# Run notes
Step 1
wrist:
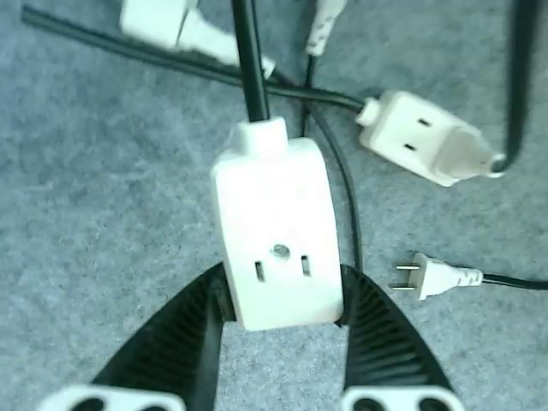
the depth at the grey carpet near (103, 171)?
18.2 cm

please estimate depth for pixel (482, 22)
17.9 cm

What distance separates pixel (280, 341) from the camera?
22.1 cm

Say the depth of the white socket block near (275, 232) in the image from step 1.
10.3 cm

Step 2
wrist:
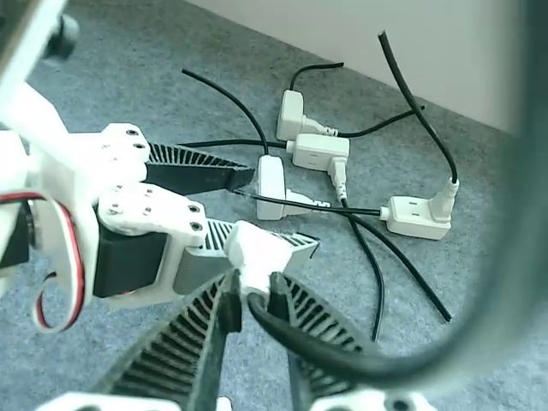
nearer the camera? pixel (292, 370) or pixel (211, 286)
pixel (292, 370)

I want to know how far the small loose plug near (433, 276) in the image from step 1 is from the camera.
20.9 cm

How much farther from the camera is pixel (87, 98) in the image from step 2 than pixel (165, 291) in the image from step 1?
20.8 cm

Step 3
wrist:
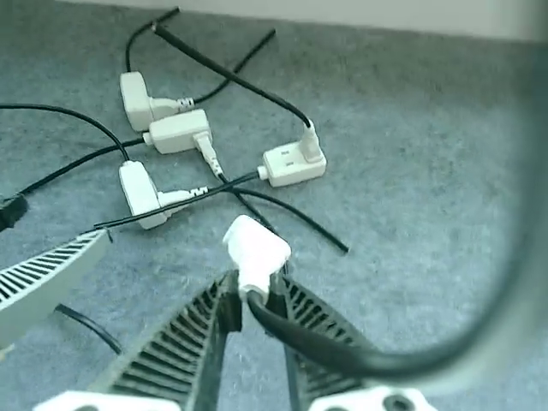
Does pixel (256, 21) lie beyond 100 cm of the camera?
no

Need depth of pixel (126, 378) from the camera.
8.2 cm

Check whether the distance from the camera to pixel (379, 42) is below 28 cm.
no

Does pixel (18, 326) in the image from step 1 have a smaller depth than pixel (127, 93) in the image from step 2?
yes

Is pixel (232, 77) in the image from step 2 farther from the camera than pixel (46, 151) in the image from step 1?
yes

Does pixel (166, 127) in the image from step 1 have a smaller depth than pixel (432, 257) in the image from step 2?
yes

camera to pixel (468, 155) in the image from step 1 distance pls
16.0 cm

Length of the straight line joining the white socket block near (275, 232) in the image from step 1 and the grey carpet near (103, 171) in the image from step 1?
11.6 cm

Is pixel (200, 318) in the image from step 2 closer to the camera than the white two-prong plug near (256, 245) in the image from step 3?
yes

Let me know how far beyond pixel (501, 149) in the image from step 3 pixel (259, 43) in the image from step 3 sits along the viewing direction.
5.1 cm

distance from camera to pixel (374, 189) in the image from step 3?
32.3 cm

